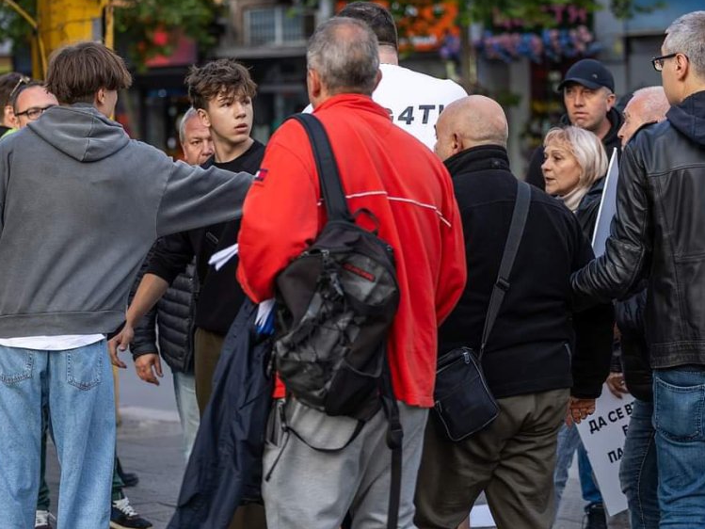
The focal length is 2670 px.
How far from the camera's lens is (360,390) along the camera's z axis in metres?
6.90

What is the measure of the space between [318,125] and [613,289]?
63.9 inches

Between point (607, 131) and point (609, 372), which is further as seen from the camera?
point (607, 131)

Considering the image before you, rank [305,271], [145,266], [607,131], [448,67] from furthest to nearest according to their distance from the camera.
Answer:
1. [448,67]
2. [607,131]
3. [145,266]
4. [305,271]

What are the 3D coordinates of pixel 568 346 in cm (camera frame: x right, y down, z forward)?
(71, 27, 870)

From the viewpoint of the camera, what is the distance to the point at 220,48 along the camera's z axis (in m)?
58.5

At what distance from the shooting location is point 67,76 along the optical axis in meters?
8.41

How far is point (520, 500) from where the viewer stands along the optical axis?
28.3 ft

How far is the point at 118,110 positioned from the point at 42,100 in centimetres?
5152

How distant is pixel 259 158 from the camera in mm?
9696

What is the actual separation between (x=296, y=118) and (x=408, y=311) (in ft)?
1.99

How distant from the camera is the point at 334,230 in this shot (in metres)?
6.84

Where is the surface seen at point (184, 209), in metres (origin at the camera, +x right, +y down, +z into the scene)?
(-0.53, -0.17, 8.40)

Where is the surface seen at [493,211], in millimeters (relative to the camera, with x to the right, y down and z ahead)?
(448, -169, 8452)

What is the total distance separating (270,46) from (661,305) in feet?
160

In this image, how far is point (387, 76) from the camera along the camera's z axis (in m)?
9.62

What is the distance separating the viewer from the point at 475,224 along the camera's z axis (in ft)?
27.6

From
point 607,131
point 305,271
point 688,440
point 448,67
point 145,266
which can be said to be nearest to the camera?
point 305,271

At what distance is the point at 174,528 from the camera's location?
7.20 meters

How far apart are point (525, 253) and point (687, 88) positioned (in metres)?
0.73

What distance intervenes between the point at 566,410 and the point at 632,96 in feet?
9.99

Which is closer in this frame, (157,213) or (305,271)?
(305,271)
